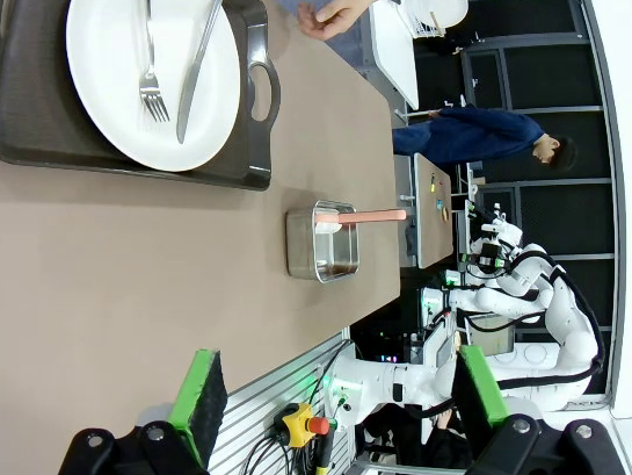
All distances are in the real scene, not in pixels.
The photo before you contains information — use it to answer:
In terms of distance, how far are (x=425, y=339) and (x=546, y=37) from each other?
3.795m

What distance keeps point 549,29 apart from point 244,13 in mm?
4689

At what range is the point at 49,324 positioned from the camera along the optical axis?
0.966ft

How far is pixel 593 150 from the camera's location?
369.8 cm

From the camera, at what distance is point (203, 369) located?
12.7cm

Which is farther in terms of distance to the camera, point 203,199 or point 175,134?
point 203,199

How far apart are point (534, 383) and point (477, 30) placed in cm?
450.8

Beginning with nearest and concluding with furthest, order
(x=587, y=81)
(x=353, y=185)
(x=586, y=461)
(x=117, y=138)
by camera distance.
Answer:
(x=586, y=461)
(x=117, y=138)
(x=353, y=185)
(x=587, y=81)

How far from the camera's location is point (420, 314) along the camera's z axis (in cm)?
207.0

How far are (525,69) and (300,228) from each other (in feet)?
14.704

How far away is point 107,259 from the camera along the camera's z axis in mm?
356

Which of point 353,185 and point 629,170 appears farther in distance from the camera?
point 629,170

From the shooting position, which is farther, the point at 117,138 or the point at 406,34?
the point at 406,34

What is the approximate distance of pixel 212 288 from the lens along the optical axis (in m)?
0.492

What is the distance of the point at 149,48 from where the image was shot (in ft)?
1.242

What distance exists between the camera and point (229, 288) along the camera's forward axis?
0.521 m

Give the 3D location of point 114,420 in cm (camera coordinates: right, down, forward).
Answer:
(-19.2, 17.2, 34.1)

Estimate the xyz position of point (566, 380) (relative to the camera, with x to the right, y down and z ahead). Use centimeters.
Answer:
(57.4, 32.9, 81.2)

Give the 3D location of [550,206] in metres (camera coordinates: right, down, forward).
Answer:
(2.494, -0.340, 4.015)

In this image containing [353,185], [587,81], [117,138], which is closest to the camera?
[117,138]

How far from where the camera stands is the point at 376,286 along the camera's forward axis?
103.3 cm

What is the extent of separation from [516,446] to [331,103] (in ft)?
2.680

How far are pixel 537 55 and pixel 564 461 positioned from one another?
4.956 metres
